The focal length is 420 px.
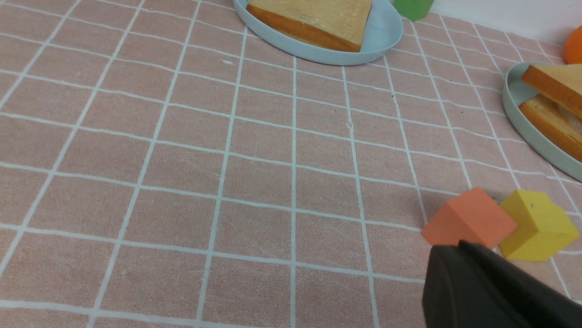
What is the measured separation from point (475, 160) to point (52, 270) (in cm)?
31.8

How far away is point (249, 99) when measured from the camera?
1.104 feet

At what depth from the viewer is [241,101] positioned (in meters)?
0.333

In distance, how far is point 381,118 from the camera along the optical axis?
365 mm

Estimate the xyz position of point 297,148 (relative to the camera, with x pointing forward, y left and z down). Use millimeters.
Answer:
(312, -5, -11)

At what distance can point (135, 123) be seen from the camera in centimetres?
28.8

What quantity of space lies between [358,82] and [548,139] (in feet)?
0.625

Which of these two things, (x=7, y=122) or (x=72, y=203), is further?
(x=7, y=122)

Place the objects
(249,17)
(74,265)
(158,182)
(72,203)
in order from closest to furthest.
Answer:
(74,265) < (72,203) < (158,182) < (249,17)

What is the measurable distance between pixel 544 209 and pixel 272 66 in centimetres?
24.0

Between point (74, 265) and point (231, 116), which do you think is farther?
point (231, 116)

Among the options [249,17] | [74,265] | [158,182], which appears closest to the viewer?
[74,265]

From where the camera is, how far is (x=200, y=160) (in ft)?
0.920

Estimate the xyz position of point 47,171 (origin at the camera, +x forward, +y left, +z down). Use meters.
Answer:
(0.245, 0.141, 0.005)

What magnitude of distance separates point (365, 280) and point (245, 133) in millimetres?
134

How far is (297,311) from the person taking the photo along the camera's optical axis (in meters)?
0.226

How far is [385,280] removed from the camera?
254 millimetres

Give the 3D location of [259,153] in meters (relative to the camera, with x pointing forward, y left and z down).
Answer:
(0.299, 0.022, -0.008)

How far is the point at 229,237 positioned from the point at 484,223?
0.156m

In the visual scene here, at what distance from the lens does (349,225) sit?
27.5cm

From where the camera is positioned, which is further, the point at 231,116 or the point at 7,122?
the point at 231,116

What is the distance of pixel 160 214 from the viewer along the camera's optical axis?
24.5 cm

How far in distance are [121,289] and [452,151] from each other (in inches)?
10.89
